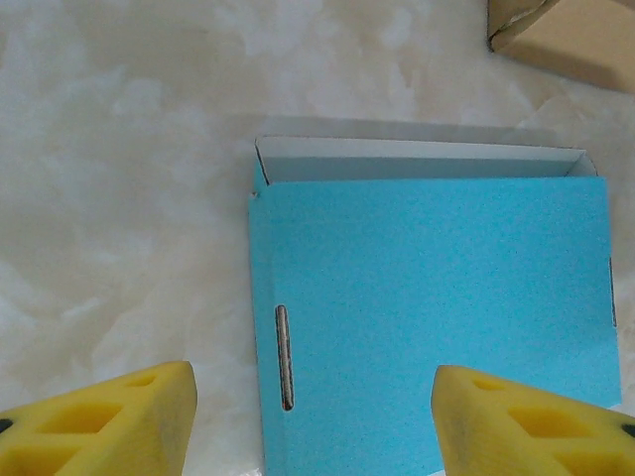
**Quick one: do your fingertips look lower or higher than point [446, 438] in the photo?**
The fingertips are higher in the photo.

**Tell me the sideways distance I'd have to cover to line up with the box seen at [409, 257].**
The left-right offset of the box seen at [409, 257] with respect to the end effector is 1.6 inches to the right.

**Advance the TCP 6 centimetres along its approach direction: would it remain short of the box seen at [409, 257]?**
Yep.

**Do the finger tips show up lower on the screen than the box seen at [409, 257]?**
Yep.

